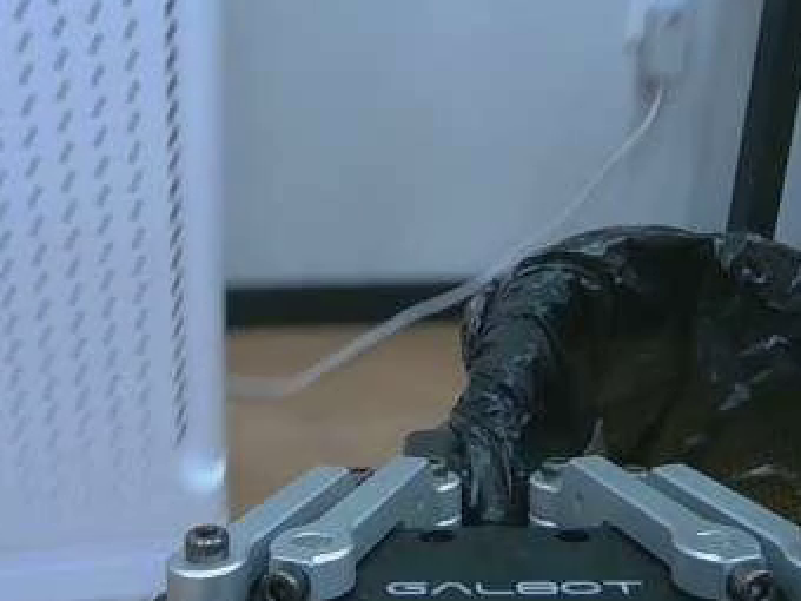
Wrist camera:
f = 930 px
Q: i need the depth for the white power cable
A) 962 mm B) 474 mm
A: A
